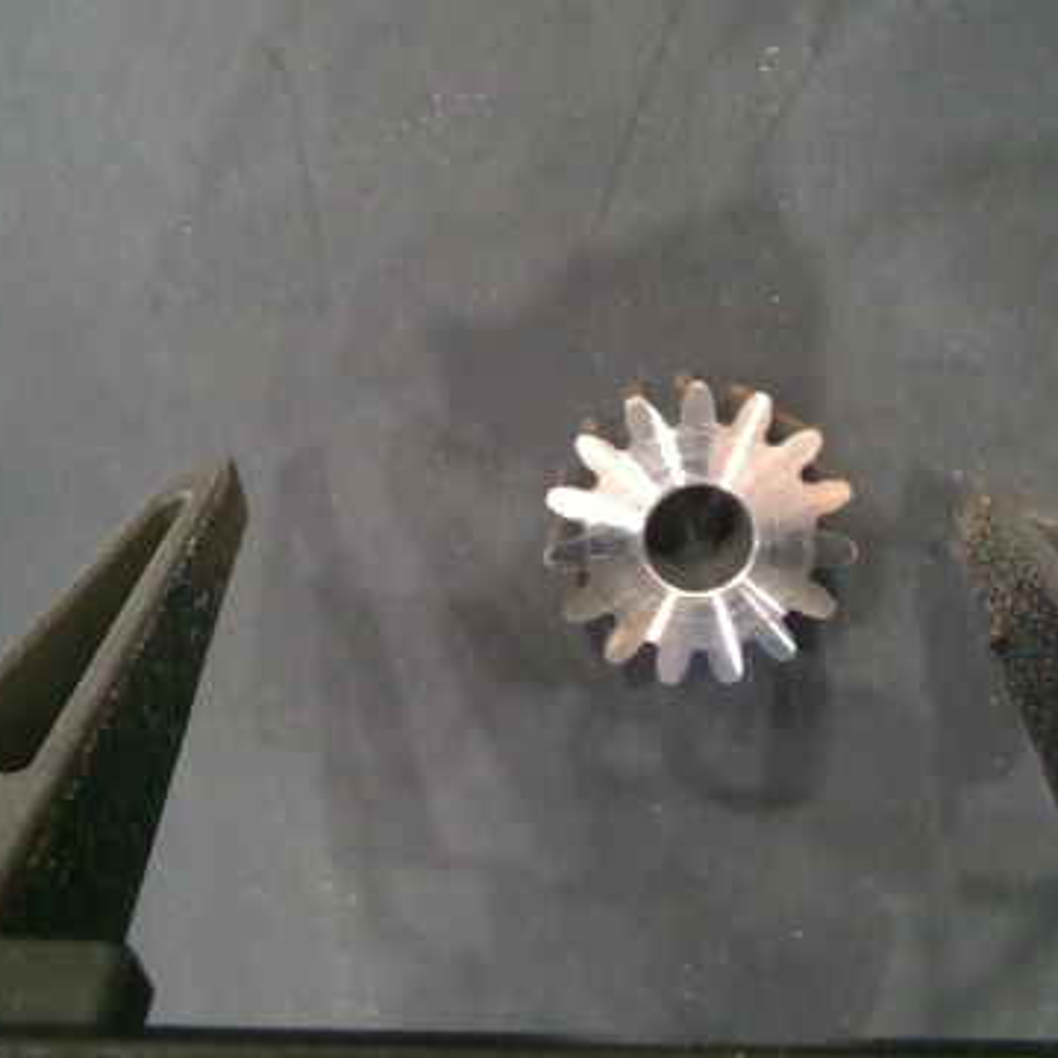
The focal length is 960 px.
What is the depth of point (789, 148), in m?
0.144
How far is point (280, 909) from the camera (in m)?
0.177
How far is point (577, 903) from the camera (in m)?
0.172
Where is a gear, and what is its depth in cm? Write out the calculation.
Pixel: (692, 542)
Endpoints: (692, 380), (705, 653)
Size in the image = √((705 - 692)² + (653 - 380)²) = 273 px
Actual size ≈ 3.8 cm
Depth = focal length · actual size / size in the image = 960 · 3.8 / 273 = 13.4 cm
